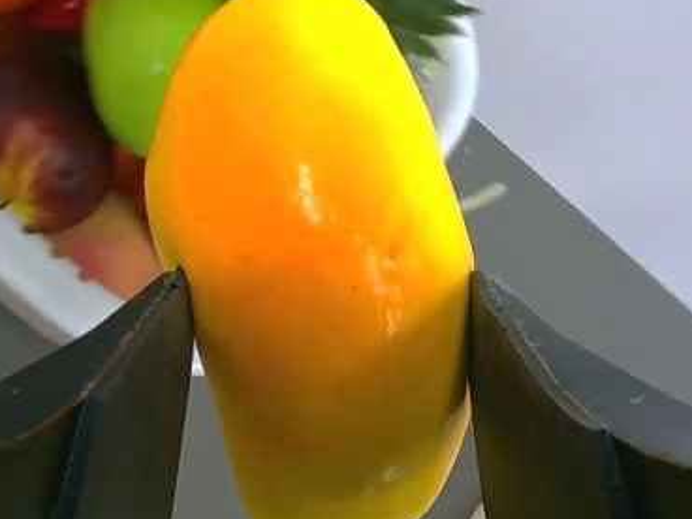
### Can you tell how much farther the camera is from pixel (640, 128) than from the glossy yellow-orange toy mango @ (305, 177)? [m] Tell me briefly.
Pixel (640, 128) is 0.427 metres farther back.

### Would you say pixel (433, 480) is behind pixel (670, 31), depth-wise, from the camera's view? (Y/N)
N.

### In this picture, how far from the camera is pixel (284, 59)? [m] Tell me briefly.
Its depth is about 0.134 metres.

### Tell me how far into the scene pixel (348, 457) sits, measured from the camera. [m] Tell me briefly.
0.138 metres, roughly.

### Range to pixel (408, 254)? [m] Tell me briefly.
0.131 metres.

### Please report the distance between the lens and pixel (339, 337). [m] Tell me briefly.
Its depth is about 0.130 metres.

